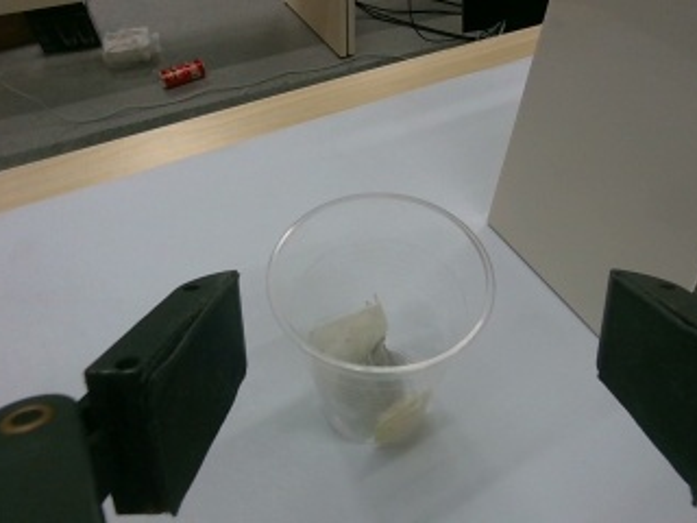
### When you look at this picture and think about how far things are from the camera, which would you say is nearer, pixel (395,306) or pixel (216,260)? Reply in plain English.
Of pixel (395,306) and pixel (216,260), the camera is closer to pixel (395,306).

### What's the straight distance from the pale tea bag at (360,336) over to the cup at (382,312)? Reply in plain English.
Measured in 3D, the distance from the pale tea bag at (360,336) to the cup at (382,312) is 1.3 centimetres.

### which of pixel (295,408) and pixel (295,29) does the camera see from farther away
Reply in plain English.
Of pixel (295,408) and pixel (295,29), the one sitting further away is pixel (295,29).

### Compared with pixel (449,53), is the cup at (382,312) closer to the camera? (yes/no)
Yes.

### Could you check which is nearer to the camera, the pale tea bag at (360,336) or pixel (55,129)? Reply in plain English.
Out of the pale tea bag at (360,336) and pixel (55,129), closest to the camera is the pale tea bag at (360,336).

### Pixel (510,214) is how far from the camera? Reply in plain English.
Relative to the camera, pixel (510,214) sits at a depth of 26.0 centimetres.

